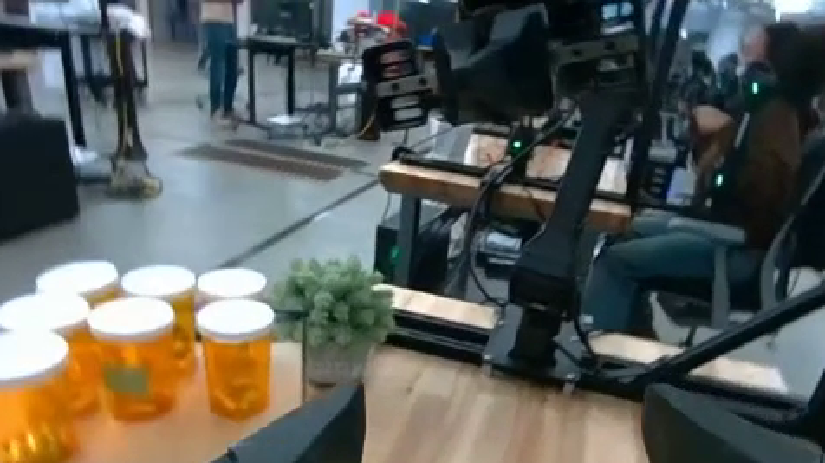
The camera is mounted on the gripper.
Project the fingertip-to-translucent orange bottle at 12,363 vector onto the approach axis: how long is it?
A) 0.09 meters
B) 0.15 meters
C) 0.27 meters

B

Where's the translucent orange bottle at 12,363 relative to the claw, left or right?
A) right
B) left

B

